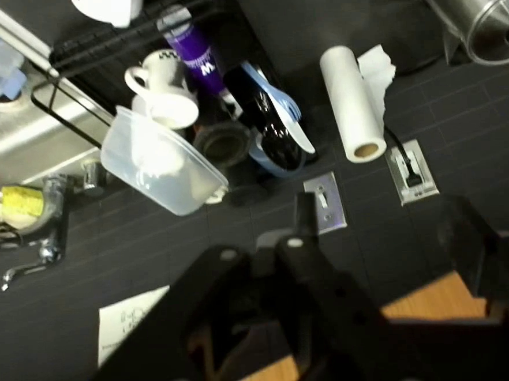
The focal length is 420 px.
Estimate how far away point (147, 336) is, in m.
0.09
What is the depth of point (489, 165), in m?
0.71
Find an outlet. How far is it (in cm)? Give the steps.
Position in the image: (414, 192)
Edge pixels: (393, 178), (428, 165)
Size in the image = sqrt((428 - 393)**2 + (178 - 165)**2) = 37 px
Physical size ~ 6.4 cm
Distance from the camera = focal length * physical size / size in the image = 420 * 6.4 / 37 = 72.6 cm
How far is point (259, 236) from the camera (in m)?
0.82
